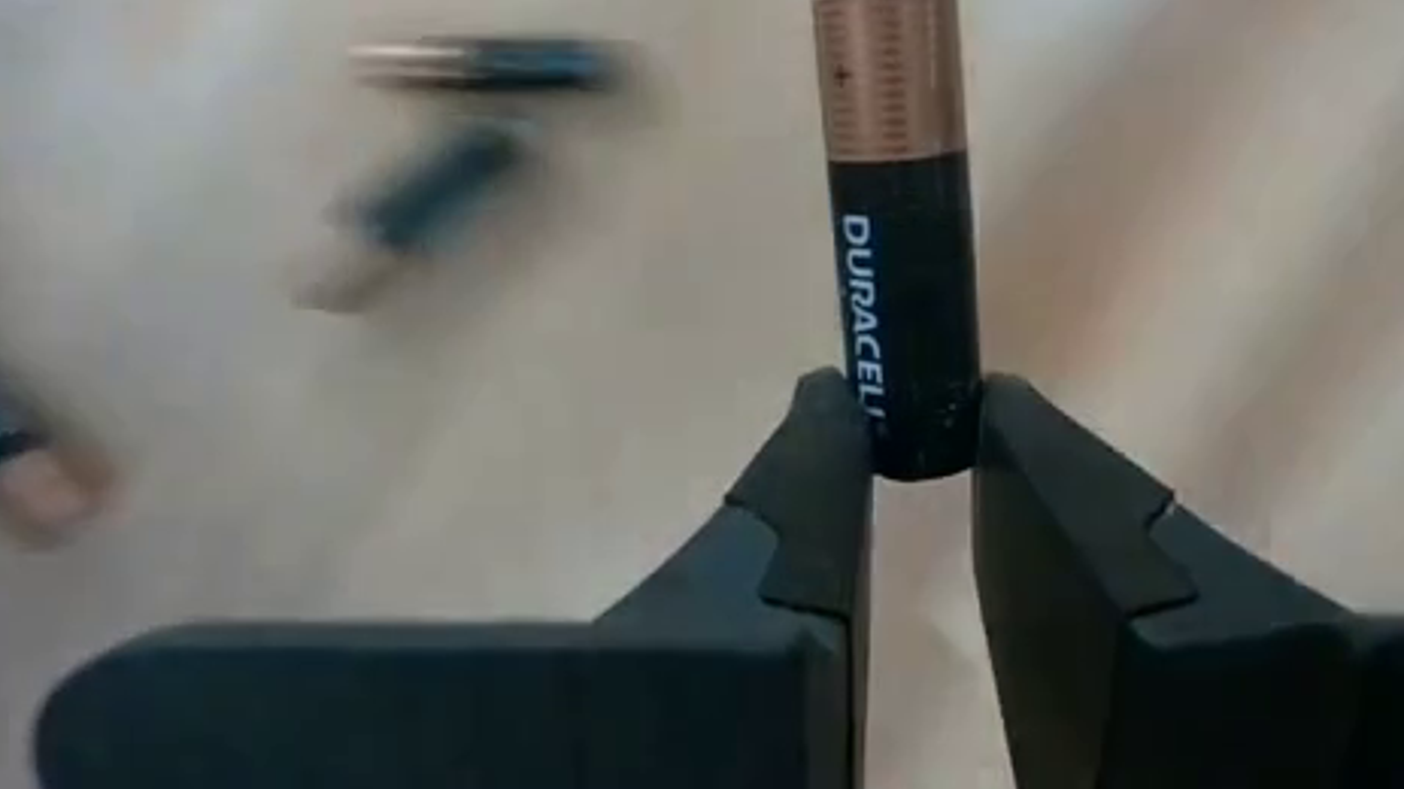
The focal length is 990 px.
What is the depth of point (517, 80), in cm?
19.3
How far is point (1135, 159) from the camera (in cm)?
20.4
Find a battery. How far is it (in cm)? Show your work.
Pixel: (883, 22)
Endpoints: (836, 231), (972, 220)
Apparent size = √((972 − 836)² + (231 − 220)²) = 136 px
Actual size ≈ 1.3 cm
Depth = focal length × actual size ÷ apparent size = 990 × 1.3 ÷ 136 = 9.5 cm
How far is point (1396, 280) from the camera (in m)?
0.209
